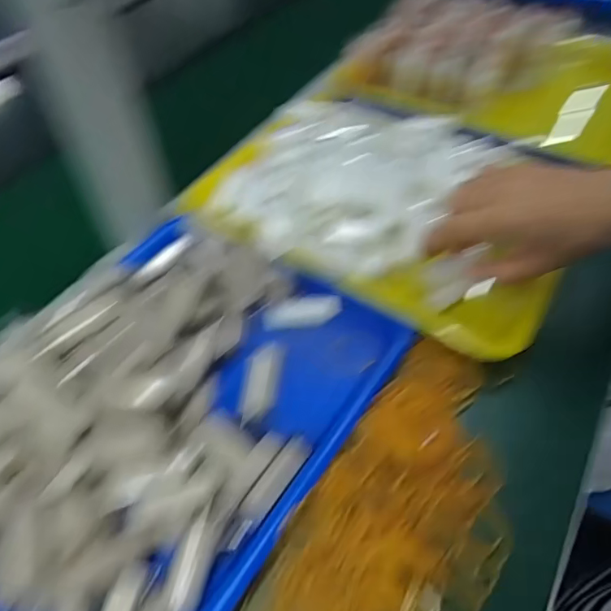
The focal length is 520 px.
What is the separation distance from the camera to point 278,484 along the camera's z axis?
334mm

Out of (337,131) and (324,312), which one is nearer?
(324,312)

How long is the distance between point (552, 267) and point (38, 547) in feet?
1.256

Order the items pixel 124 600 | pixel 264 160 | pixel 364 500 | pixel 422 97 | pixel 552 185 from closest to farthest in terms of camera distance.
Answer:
pixel 124 600
pixel 364 500
pixel 552 185
pixel 264 160
pixel 422 97

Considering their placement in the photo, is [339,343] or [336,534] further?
[339,343]

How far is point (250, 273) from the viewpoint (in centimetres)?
43.1

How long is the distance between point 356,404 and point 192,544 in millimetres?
141

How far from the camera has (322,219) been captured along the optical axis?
0.459 m

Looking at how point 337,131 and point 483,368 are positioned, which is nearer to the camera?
point 483,368

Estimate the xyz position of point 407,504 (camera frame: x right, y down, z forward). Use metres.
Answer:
(0.065, 0.128, 0.331)

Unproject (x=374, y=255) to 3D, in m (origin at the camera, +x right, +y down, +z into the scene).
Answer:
(0.059, -0.043, 0.444)

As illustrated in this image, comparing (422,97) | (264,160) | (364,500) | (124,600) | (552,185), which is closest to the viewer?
(124,600)

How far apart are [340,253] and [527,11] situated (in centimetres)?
41.6

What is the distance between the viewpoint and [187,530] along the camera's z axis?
1.031ft

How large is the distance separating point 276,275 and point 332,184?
0.115 metres

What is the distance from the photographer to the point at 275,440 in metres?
0.351

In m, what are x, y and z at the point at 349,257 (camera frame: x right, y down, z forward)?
(0.038, -0.042, 0.444)

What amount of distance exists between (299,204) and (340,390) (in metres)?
0.179

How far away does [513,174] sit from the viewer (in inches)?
15.82

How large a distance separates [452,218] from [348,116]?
211mm

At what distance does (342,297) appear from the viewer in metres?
0.422

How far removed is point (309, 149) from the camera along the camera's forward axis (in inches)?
20.02

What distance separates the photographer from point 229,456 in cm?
33.8
